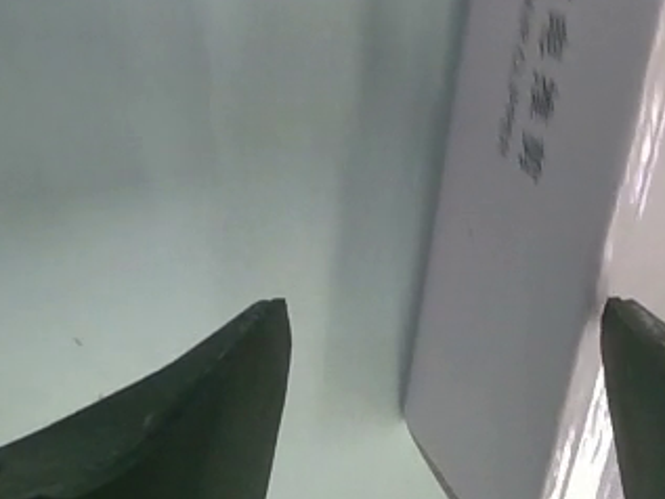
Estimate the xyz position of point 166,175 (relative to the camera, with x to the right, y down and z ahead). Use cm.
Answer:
(-3.3, -1.6, 17.2)

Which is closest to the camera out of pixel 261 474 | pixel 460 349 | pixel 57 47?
pixel 261 474

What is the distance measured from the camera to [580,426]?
6.55 inches

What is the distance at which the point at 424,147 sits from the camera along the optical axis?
0.190m

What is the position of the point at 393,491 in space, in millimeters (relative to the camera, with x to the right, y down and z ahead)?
(17, 68, 242)

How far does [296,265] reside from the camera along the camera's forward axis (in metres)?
0.193

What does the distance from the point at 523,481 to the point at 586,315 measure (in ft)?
0.147

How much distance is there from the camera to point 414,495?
0.807 feet

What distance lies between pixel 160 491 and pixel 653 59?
10.1 centimetres

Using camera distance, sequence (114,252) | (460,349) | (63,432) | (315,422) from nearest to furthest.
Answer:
1. (63,432)
2. (114,252)
3. (460,349)
4. (315,422)

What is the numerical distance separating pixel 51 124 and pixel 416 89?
75mm

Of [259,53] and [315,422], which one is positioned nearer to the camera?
[259,53]

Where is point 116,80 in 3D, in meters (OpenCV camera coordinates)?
(-0.040, -0.032, 0.160)

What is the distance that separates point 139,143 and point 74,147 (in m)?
0.012

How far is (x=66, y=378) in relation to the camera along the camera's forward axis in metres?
0.186

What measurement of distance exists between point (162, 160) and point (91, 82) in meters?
0.021

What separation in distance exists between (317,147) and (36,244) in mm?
59

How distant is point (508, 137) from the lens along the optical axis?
0.170 m

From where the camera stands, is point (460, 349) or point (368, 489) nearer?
point (460, 349)

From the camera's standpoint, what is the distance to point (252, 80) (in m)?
0.168

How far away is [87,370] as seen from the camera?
0.612ft

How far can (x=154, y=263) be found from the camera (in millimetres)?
180
